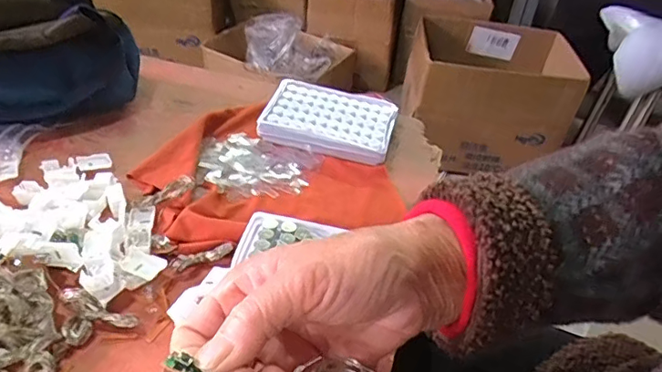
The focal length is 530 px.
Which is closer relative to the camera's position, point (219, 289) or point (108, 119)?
point (219, 289)

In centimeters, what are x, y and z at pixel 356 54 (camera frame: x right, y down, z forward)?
(8.2, -42.1, 168.8)

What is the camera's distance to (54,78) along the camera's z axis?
51.8 cm

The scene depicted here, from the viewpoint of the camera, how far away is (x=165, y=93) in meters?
0.59

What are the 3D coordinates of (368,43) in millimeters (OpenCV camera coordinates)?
(117, -441, 1636)

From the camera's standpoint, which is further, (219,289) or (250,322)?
(219,289)

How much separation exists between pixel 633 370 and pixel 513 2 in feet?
5.62

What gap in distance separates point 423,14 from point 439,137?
38.2 centimetres

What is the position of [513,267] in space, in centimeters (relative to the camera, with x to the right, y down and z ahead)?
(8.9, 4.0, 25.9)

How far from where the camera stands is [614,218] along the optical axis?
0.29m

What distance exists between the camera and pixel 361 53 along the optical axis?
167.9 centimetres

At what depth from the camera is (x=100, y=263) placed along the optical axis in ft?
1.17

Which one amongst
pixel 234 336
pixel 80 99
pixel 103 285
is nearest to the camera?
pixel 234 336

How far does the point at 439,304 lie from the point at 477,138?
43.78 inches

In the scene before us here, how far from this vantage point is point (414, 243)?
0.26m

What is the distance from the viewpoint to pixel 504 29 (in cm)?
140.3

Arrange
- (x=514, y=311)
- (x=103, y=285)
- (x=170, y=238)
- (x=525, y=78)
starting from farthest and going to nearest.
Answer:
(x=525, y=78), (x=170, y=238), (x=103, y=285), (x=514, y=311)

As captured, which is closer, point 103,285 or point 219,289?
point 219,289

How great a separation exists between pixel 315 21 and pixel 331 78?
0.20 m

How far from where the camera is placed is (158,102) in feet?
1.90

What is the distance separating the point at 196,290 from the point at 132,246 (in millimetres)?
67

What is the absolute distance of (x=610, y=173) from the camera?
0.996ft

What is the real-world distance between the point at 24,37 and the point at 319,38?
123.6 centimetres
